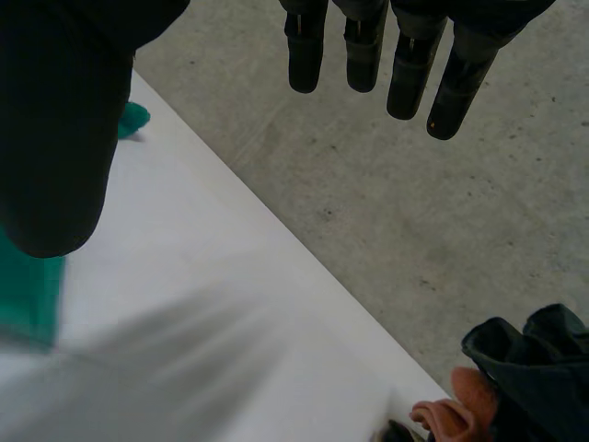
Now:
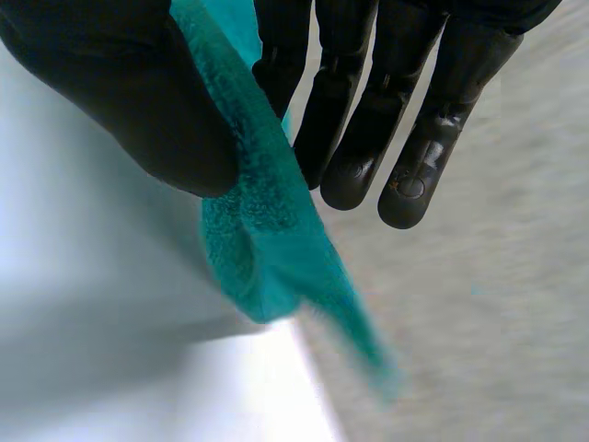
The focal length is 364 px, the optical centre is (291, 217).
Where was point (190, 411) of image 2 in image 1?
[283, 310]
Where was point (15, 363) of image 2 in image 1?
[144, 282]
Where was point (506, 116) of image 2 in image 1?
out of view
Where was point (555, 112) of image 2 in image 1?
out of view
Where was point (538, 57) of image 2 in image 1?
out of view
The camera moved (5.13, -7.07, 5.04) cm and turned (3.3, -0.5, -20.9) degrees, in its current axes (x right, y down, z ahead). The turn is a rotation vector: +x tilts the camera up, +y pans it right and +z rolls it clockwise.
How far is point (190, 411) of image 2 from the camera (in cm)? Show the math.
In image 1: (283, 310)
Lens distortion: small
Without the rotation = (283, 310) rotated by (-3.3, 0.5, 20.9) degrees = (249, 324)
Parallax in y = 324 - 411 = -87 px
Pixels from centre = 324 - 217 = 107 px
Depth = (focal length * move down - pixels from centre * move ahead) / parallax = (364 * (-7.07) - 107 * 5.04) / (-87) = (-2573.48 - 539.28) / (-87) = -3112.76 / (-87) = 35.8 cm
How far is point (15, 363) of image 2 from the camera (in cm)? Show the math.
In image 1: (144, 282)
Lens distortion: small
Without the rotation = (144, 282) rotated by (-3.3, 0.5, 20.9) degrees = (129, 246)
Parallax in y = 246 - 363 = -117 px
Pixels from centre = 246 - 217 = 29 px
Depth = (focal length * move down - pixels from centre * move ahead) / parallax = (364 * (-7.07) - 29 * 5.04) / (-117) = (-2573.48 - 146.16) / (-117) = -2719.64 / (-117) = 23.2 cm
